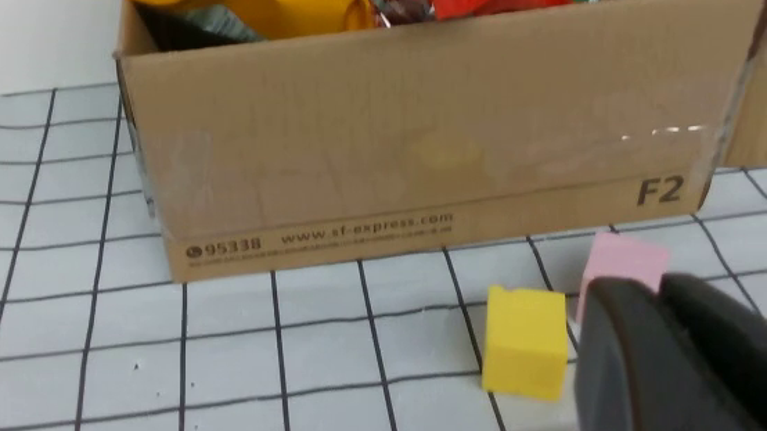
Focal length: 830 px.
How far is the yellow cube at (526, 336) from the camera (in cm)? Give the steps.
Physical span: about 5.0 cm
Endpoints: (523, 394), (530, 290)
Apparent span = sqrt((530 - 523)^2 + (394 - 290)^2) = 104 px
Depth = focal length * physical span / apparent span = 830 * 5.0 / 104 = 39.9 cm
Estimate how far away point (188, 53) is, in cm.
38.1
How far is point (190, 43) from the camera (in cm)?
49.4
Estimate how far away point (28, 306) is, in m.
0.473
